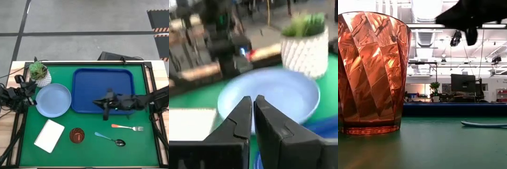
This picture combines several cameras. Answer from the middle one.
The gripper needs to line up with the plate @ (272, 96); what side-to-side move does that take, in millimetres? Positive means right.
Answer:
+75
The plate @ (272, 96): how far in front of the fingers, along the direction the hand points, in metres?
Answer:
0.312
